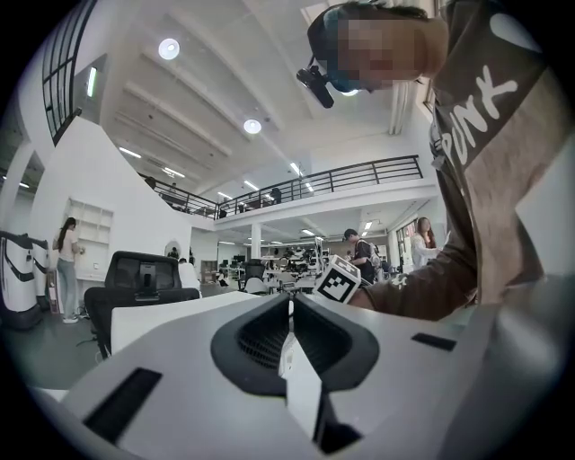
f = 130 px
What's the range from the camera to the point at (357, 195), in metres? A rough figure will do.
3.19

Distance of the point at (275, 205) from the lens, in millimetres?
4106

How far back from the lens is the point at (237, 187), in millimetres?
5792

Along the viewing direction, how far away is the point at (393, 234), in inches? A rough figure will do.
204

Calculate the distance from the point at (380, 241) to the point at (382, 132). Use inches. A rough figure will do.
180

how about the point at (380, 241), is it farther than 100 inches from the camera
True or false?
true

